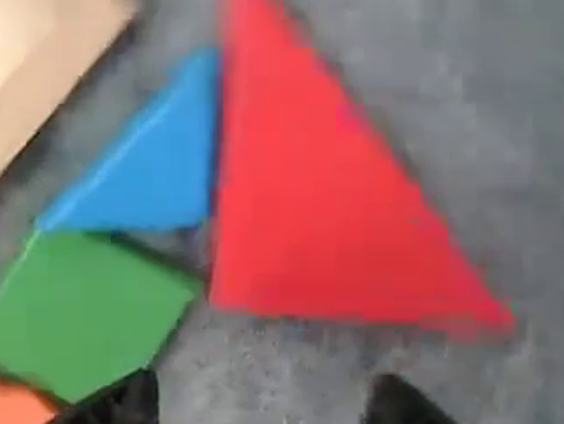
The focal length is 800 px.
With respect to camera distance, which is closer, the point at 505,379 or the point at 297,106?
the point at 297,106

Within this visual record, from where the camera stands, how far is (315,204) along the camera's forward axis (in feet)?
0.56

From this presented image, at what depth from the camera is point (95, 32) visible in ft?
0.50

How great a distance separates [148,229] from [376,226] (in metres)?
0.05

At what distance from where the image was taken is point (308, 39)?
0.17 metres

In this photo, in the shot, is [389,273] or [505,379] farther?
[505,379]

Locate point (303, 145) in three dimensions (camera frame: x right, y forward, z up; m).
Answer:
(0.004, 0.166, 0.014)

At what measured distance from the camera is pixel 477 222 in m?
0.19

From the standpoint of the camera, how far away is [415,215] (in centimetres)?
17.6

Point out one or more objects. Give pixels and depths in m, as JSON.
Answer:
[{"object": "red triangle", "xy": [317, 222], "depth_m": 0.171}]

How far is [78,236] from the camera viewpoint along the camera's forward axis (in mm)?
159

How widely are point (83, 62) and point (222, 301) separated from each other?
0.06 meters

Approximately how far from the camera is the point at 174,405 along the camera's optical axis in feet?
0.60

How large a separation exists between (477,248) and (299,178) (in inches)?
1.99

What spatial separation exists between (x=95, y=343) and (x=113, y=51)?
0.06 m

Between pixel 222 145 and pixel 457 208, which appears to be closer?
pixel 222 145

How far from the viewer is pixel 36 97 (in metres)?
0.15

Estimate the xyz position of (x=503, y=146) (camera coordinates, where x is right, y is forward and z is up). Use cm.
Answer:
(4.9, 18.8, 1.4)
